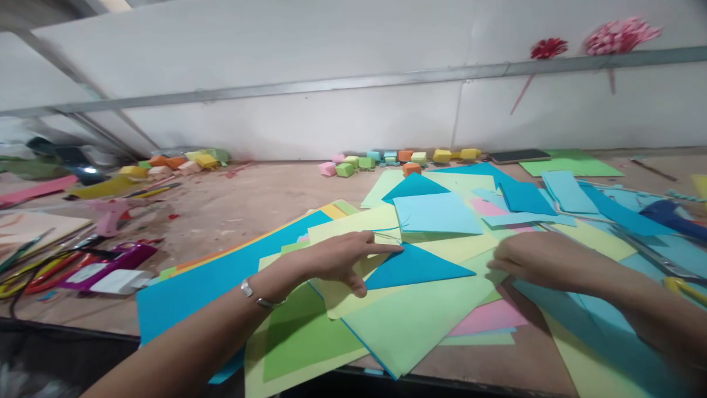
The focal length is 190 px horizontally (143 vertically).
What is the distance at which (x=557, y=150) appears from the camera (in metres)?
0.48

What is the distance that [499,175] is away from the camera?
428 millimetres

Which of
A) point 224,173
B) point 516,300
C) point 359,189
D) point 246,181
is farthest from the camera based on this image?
point 224,173

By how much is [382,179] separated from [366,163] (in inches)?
3.63

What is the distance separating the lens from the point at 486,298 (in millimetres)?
222

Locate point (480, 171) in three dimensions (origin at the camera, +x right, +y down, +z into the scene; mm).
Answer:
(351, -99, 456)

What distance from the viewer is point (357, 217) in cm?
40.5

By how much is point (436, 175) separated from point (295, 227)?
386 mm

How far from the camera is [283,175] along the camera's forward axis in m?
0.66

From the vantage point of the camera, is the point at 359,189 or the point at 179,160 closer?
the point at 359,189

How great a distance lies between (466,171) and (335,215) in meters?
0.39

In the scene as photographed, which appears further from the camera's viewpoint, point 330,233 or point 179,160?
point 179,160

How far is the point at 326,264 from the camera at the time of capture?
0.24 meters

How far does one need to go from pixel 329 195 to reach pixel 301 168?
234mm

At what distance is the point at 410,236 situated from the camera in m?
0.33

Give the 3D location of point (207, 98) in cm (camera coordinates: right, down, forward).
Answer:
(-41.3, -38.7, 61.3)

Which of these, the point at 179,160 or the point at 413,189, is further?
the point at 179,160

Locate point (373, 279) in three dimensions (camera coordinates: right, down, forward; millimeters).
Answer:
(32, 158, 281)

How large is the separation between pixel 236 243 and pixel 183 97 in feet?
1.96

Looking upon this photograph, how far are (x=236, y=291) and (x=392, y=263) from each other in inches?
7.75

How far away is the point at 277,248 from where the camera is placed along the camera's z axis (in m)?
0.38

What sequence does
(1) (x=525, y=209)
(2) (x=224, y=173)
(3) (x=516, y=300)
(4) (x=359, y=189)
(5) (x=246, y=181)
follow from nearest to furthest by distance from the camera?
(3) (x=516, y=300)
(1) (x=525, y=209)
(4) (x=359, y=189)
(5) (x=246, y=181)
(2) (x=224, y=173)

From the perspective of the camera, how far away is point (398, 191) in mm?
433
